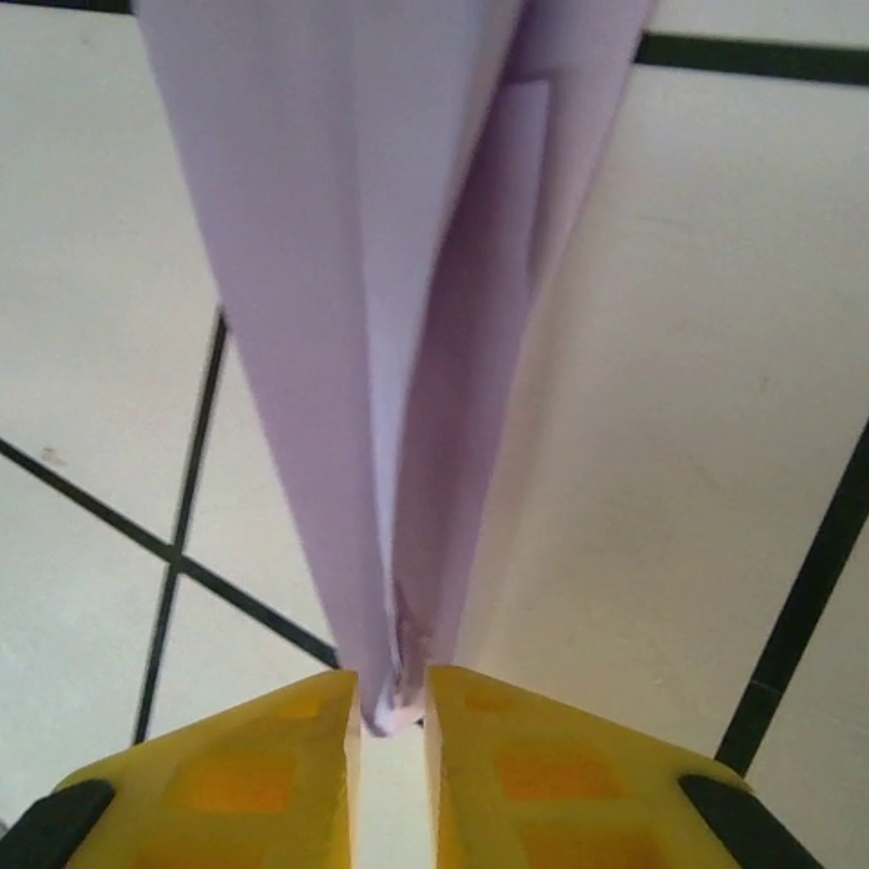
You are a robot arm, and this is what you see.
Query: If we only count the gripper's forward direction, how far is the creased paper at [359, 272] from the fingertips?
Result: 4.5 centimeters along the approach axis.
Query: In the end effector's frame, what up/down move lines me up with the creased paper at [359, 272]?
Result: Go 4.6 centimeters up.
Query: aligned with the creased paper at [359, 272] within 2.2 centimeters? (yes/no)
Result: no
